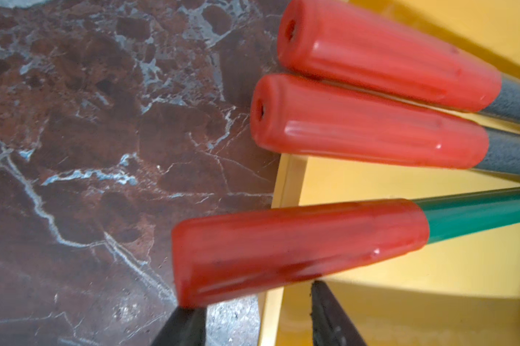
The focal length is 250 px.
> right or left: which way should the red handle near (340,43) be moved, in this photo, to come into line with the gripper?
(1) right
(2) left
2
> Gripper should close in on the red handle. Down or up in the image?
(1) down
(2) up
2
